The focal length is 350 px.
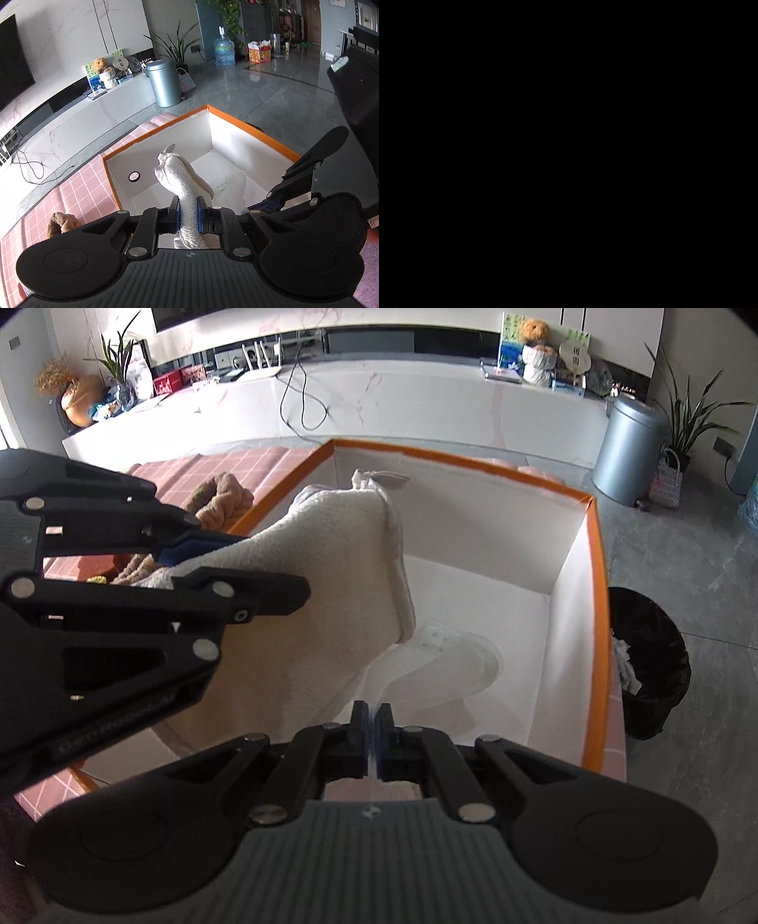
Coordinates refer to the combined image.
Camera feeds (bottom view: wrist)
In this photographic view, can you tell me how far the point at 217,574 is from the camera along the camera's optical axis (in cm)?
10.8

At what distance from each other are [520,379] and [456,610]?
53.79 inches

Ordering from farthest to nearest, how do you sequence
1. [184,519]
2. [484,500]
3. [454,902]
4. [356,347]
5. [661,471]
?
[356,347], [661,471], [484,500], [184,519], [454,902]

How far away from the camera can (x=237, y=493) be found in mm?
351

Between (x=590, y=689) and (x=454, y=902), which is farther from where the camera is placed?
(x=590, y=689)

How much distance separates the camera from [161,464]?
21.35 inches

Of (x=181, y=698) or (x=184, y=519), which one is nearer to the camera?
(x=181, y=698)

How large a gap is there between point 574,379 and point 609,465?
409 millimetres

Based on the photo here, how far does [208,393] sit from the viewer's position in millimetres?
1247

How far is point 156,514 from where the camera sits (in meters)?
0.116

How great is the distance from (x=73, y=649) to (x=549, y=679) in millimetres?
264

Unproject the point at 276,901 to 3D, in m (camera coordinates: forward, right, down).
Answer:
(0.036, -0.013, 0.037)

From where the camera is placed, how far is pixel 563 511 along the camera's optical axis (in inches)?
9.07

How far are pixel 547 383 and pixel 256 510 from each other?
58.08 inches

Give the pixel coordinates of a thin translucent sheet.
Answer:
[454,658]

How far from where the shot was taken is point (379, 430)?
134.2 cm

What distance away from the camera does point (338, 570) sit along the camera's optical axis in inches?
6.10

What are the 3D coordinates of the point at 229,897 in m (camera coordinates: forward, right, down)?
(0.035, -0.020, 0.037)
